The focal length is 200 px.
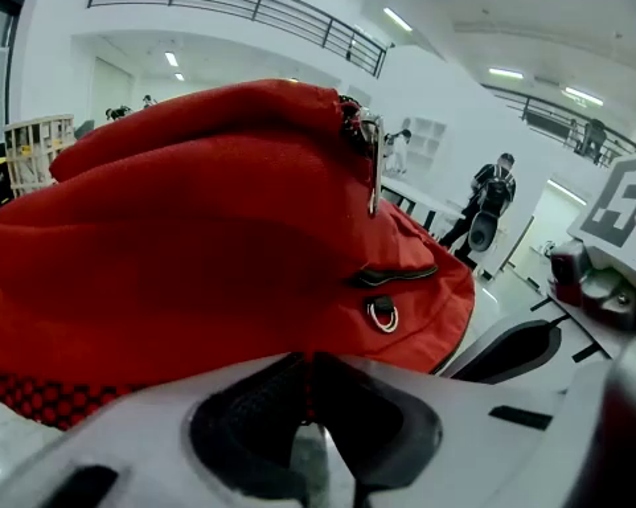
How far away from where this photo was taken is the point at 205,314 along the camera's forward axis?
3.58 inches

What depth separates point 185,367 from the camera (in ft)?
0.277

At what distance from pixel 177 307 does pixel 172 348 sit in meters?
0.023

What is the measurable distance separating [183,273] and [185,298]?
0.013 metres

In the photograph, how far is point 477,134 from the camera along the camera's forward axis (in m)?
2.486

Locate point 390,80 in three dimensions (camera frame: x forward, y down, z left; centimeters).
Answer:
(350.9, -385.8, -165.8)

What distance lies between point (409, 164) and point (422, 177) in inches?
15.21

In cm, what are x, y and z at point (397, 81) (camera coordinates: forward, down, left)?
(338.9, -371.1, -174.9)

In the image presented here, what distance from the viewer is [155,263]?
8.9cm

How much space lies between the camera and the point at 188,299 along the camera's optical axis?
90 mm

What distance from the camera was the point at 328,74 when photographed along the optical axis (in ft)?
11.270

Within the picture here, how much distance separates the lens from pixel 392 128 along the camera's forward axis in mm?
3681

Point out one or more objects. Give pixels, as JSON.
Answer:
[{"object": "red fabric", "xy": [214, 236]}, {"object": "person", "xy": [491, 204]}]

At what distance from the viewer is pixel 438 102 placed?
9.321 feet
